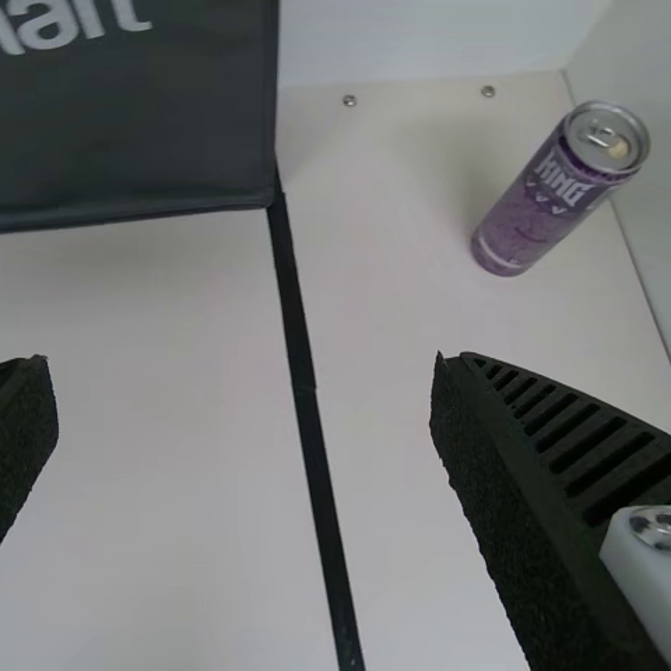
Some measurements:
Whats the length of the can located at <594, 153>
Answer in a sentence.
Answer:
The longest measurement of the can located at <594, 153> is around 15.7 centimetres.
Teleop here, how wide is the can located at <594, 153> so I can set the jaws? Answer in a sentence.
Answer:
Width-wise, the can located at <594, 153> comes in at 5.4 centimetres.
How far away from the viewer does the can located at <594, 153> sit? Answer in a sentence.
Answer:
The estimated depth of the can located at <594, 153> from the camera is 33.7 centimetres.
